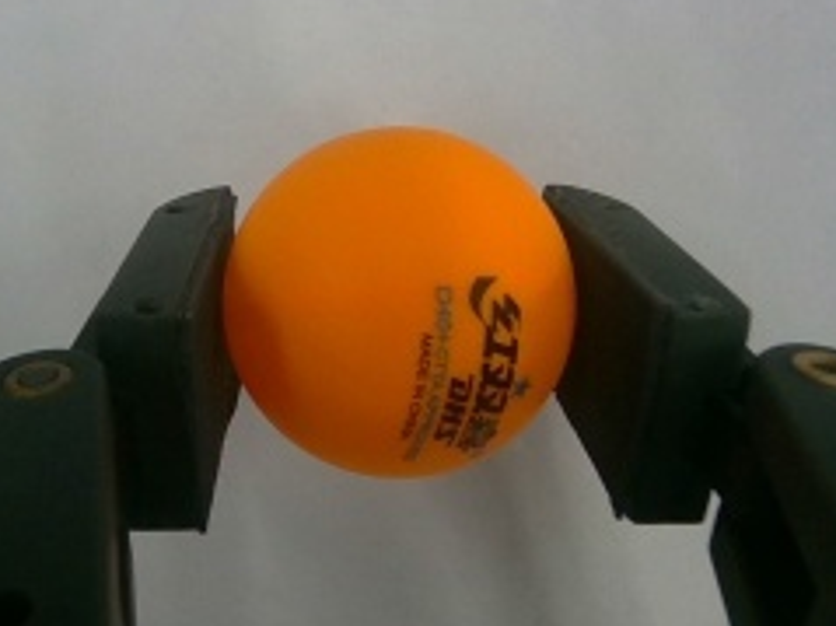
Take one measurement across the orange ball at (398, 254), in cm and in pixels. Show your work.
Actual size ≈ 4.2 cm
Edges: (398, 127), (398, 473)
Size in pixels = 473 - 127 = 346 px
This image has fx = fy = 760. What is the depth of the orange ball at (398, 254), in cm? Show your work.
Distance = focal length × actual size / size in pixels = 760 × 4.2 / 346 = 9.2 cm
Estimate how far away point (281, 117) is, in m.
0.133
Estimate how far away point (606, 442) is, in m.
0.087
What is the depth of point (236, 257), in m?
0.093
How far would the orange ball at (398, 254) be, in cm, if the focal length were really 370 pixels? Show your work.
Distance = focal length × actual size / size in pixels = 370 × 4.2 / 346 = 4.5 cm
